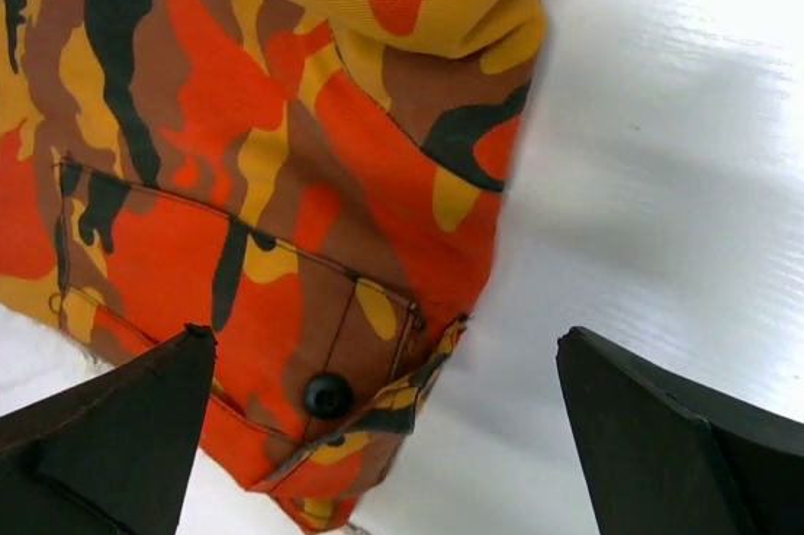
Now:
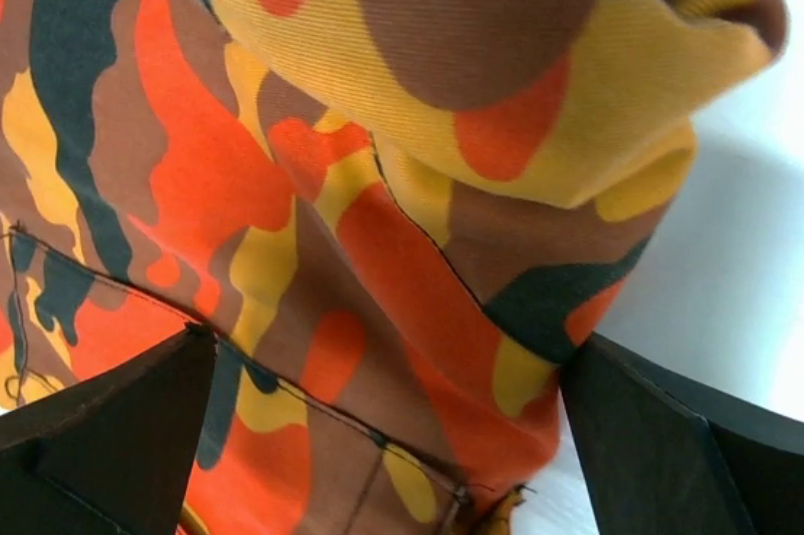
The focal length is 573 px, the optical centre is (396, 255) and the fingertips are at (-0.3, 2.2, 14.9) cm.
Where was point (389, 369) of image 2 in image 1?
[357, 217]
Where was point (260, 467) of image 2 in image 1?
[262, 311]
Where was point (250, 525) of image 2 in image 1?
[254, 362]
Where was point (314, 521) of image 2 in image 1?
[304, 349]
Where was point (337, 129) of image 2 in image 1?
[310, 31]
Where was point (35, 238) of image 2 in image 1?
[81, 164]
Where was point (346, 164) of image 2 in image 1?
[317, 56]
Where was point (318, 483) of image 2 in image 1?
[307, 318]
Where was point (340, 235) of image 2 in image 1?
[317, 114]
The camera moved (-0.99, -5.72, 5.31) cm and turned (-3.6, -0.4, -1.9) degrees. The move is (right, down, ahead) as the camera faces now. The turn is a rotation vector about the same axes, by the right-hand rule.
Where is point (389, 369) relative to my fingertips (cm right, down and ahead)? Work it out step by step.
Match in image 1: (357, 217)
Lens distortion: small
Corrected for the turn = (357, 217) rotated by (3.6, 0.4, 1.9) degrees = (363, 179)
Disparity in y = 179 − 369 = -190 px
Pixels from centre = 179 − 255 = -76 px
Depth = (focal length × move down − pixels from centre × move ahead) ÷ disparity = (573 × (-5.72) − (-76) × 5.31) ÷ (-190) = (-3277.56 − (-403.56)) ÷ (-190) = -2874 ÷ (-190) = 15.1 cm
Right of the camera = (x − centre x) × depth ÷ focal length = (389 − 396) × 15.1 ÷ 573 = -0.2 cm
Down from the camera = (y − centre y) × depth ÷ focal length = (369 − 255) × 15.1 ÷ 573 = 3.0 cm
Offset = (right, down, depth) − fingertips = (-0.2, 3.0, 15.1) − (-0.3, 2.2, 14.9) = (0.1, 0.8, 0.2) cm
Between the fingers? yes
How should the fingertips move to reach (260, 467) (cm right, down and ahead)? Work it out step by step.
Match in image 1: (262, 311)
Lens distortion: small
Corrected for the turn = (262, 311) rotated by (3.6, 0.4, 1.9) degrees = (266, 270)
Disparity in y = 270 − 467 = -197 px
Pixels from centre = 270 − 255 = 15 px
Depth = (focal length × move down − pixels from centre × move ahead) ÷ disparity = (573 × (-5.72) − 15 × 5.31) ÷ (-197) = (-3277.56 − 79.65) ÷ (-197) = -3357.21 ÷ (-197) = 17.0 cm
Right of the camera = (x − centre x) × depth ÷ focal length = (260 − 396) × 17.0 ÷ 573 = -4.0 cm
Down from the camera = (y − centre y) × depth ÷ focal length = (467 − 255) × 17.0 ÷ 573 = 6.3 cm
Offset = (right, down, depth) − fingertips = (-4.0, 6.3, 17.0) − (-0.3, 2.2, 14.9) = (-3.7, 4.1, 2.1) cm
Between the fingers? no
